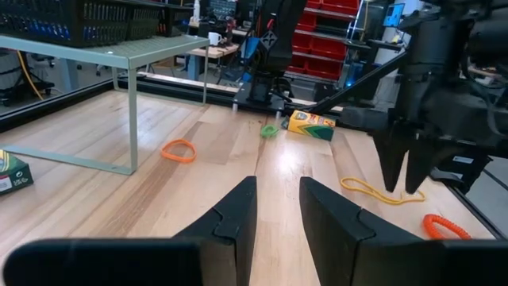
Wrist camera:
Seen from the wrist camera, the box seen at 17,179 is offset from the fingertips by 27.6 centimeters left.
Distance from the claw tips to the black basket seen at 75,23 is estimated at 29.0 centimeters.
The range from the camera to the box seen at 17,179 is 28.2 centimeters.
